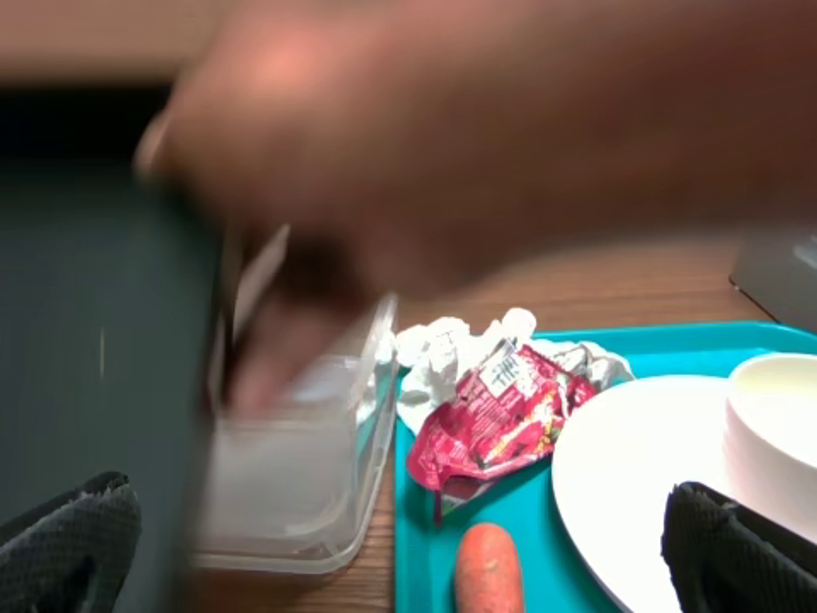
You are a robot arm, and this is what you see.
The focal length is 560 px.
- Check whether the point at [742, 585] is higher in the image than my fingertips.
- No
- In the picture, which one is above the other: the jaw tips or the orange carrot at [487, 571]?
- The jaw tips
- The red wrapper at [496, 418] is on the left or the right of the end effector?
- Right
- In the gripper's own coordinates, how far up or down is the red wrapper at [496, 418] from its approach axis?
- Down 127 mm
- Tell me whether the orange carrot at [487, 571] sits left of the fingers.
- No
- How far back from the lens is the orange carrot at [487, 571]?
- 237 mm
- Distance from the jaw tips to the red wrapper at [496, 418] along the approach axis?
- 190 mm
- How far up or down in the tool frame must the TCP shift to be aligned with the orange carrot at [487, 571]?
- Down 134 mm
